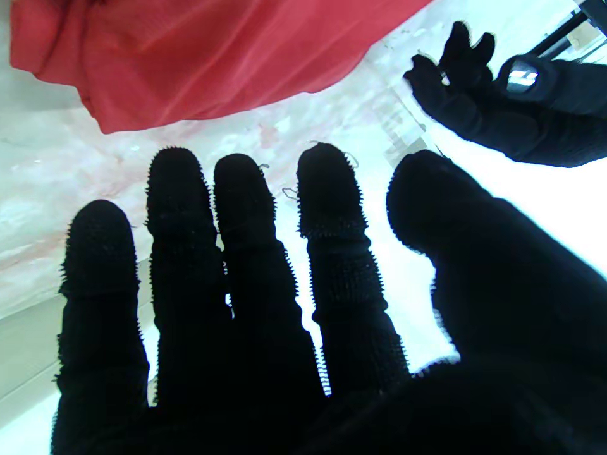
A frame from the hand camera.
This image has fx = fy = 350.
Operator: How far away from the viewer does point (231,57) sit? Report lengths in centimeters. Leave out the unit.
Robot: 17
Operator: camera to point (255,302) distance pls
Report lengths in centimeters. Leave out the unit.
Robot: 10
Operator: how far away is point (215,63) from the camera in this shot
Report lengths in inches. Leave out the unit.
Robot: 7
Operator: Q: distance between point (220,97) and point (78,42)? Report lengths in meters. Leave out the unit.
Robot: 0.08
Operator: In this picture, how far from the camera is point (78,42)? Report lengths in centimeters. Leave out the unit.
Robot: 13
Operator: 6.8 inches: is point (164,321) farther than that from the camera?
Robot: No.
